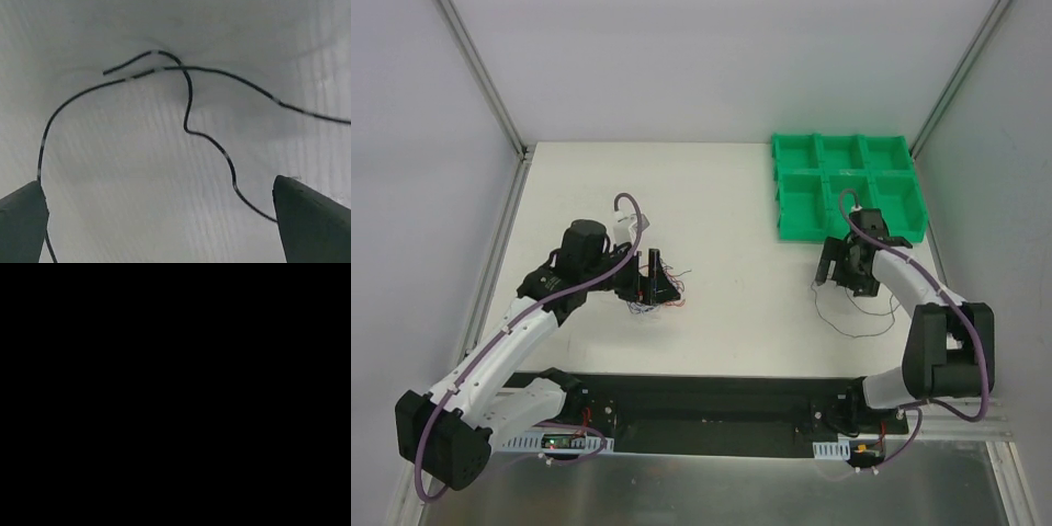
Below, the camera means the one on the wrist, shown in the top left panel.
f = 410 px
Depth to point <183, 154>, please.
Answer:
17.5 cm
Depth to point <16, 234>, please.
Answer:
11.5 cm
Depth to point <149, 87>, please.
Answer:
16.1 cm
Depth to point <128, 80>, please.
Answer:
16.0 cm
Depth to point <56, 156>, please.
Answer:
18.1 cm
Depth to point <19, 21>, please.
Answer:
15.2 cm
